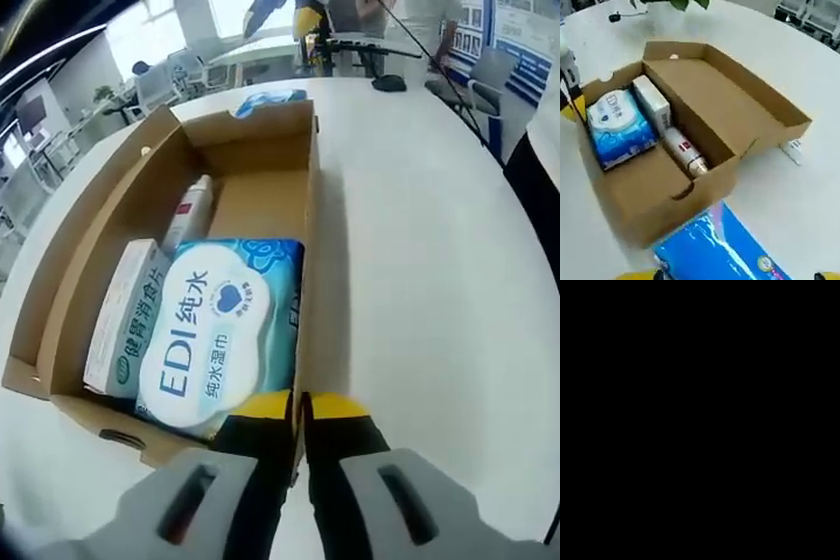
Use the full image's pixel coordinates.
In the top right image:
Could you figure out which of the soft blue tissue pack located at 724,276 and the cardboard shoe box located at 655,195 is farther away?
The cardboard shoe box, by depth.
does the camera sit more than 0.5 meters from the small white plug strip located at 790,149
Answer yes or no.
No.
